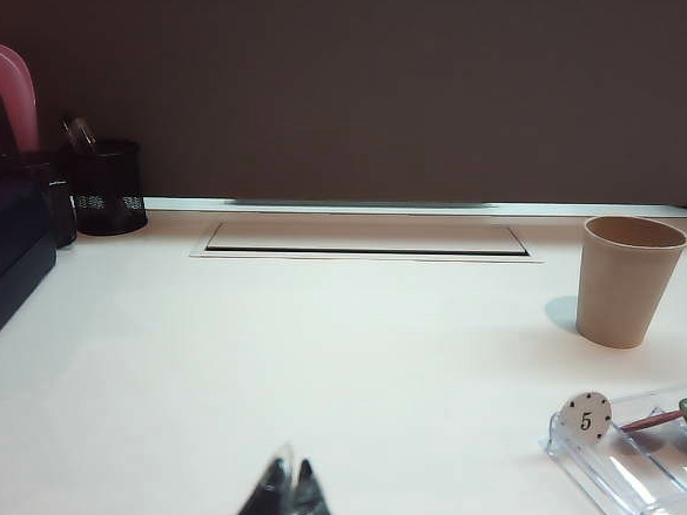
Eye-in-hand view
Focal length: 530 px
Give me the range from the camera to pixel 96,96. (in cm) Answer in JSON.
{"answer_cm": 66.3}

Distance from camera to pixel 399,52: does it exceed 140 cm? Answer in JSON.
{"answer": false}

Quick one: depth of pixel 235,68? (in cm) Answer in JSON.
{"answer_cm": 64.5}

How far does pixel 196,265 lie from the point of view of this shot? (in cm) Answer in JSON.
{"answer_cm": 57.7}

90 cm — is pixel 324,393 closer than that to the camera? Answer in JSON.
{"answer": true}

